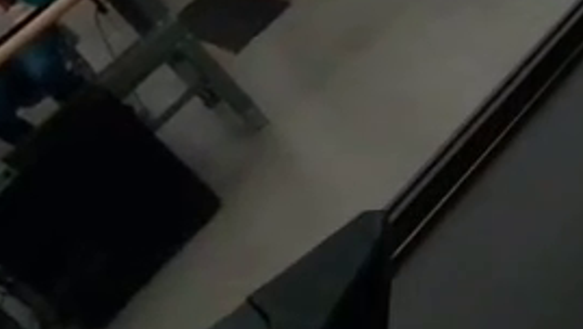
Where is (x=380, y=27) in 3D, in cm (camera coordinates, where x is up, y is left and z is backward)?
(56.0, -36.4, -282.1)

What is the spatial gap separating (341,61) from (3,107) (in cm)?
159.2

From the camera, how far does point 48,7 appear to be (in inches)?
94.33

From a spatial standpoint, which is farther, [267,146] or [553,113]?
[267,146]

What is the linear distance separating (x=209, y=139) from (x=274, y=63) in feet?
1.504

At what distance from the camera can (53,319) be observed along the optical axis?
8.396 ft

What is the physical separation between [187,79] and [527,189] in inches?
102.01

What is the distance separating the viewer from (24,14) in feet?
7.918

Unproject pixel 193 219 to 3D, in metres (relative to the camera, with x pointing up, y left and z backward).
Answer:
(-0.193, 0.332, -2.635)

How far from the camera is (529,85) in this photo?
1.692ft

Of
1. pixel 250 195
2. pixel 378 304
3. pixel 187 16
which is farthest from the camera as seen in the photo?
pixel 187 16

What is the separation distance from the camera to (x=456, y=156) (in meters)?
0.506

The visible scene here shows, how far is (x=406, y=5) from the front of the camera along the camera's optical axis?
280.9cm

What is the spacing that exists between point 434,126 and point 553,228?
170.9 cm

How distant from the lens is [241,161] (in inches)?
107.69

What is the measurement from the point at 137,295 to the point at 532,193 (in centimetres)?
222.7

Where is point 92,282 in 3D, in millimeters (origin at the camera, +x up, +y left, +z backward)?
(-380, 630, -2475)

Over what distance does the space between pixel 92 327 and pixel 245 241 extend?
0.612 meters

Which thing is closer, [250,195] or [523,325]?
[523,325]

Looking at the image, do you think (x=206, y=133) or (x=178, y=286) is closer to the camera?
(x=178, y=286)

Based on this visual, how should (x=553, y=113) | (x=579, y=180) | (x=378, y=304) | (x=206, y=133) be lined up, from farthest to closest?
(x=206, y=133)
(x=553, y=113)
(x=579, y=180)
(x=378, y=304)

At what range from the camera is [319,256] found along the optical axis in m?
0.089

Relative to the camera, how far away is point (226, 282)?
7.330ft
